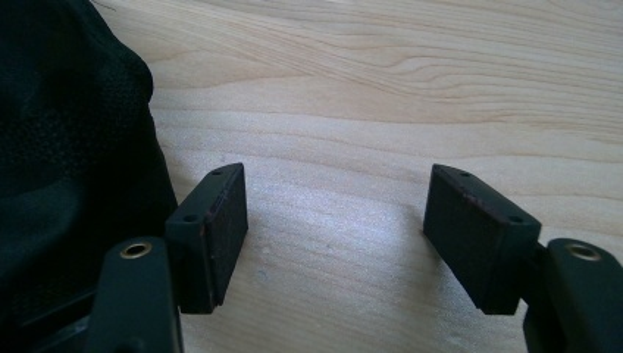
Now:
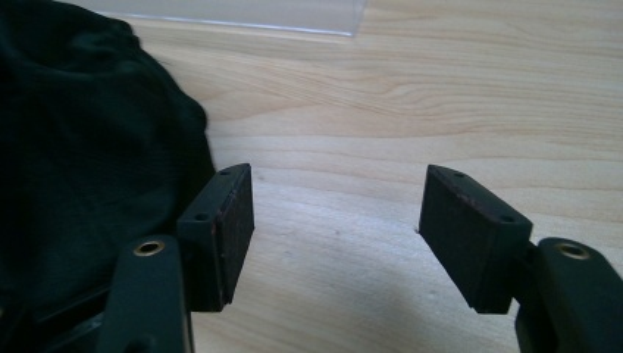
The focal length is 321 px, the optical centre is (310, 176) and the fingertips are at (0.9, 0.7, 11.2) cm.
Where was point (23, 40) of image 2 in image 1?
out of view
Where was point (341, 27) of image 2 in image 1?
out of view
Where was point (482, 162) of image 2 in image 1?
[513, 160]
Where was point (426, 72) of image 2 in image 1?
[442, 45]
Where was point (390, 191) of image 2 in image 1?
[397, 193]
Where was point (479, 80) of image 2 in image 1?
[505, 58]
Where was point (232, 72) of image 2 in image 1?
[199, 28]
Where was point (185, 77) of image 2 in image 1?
[135, 29]
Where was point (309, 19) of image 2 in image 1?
out of view
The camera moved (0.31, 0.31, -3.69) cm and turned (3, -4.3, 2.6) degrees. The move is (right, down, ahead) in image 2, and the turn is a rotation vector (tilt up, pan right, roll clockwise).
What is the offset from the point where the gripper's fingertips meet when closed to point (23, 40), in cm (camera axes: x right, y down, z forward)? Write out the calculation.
Same point in image 1: out of view, so can't triangulate
Depth ≈ 14.0 cm
Right of the camera ≈ -12.7 cm
Down from the camera ≈ -6.0 cm
Offset = (right, down, depth) - fingertips = (-12.7, -6.0, 14.0) - (0.9, 0.7, 11.2) = (-13.6, -6.7, 2.8) cm
Would closing now pinch that exact spot? no
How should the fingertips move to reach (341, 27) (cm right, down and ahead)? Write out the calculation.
Same point in image 1: out of view, so can't triangulate
Depth ≈ 20.3 cm
Right of the camera = (x - centre x) * depth / focal length = (341 - 310) * 20.3 / 321 = 2.0 cm
Down from the camera = (y - centre y) * depth / focal length = (27 - 176) * 20.3 / 321 = -9.4 cm
Offset = (right, down, depth) - fingertips = (2.0, -9.4, 20.3) - (0.9, 0.7, 11.2) = (1.1, -10.1, 9.1) cm
Would closing now pinch that exact spot? no
